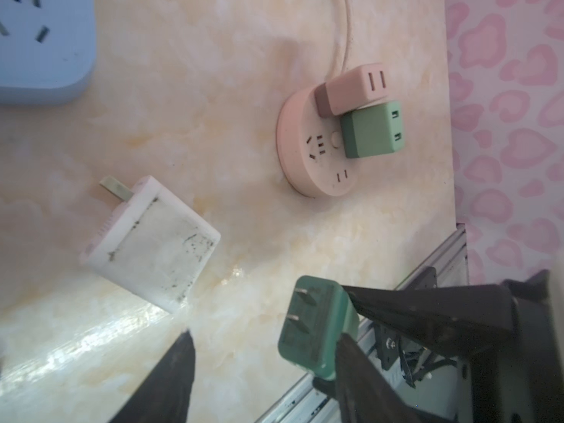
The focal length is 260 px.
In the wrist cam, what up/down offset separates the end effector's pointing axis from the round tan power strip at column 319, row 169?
Up: 0.009 m.
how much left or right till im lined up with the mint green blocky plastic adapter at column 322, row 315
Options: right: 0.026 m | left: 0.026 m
right: 0.026 m
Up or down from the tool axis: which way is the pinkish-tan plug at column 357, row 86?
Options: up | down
up
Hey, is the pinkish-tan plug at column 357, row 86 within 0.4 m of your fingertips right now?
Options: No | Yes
Yes
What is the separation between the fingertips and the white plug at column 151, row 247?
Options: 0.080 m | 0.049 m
0.080 m
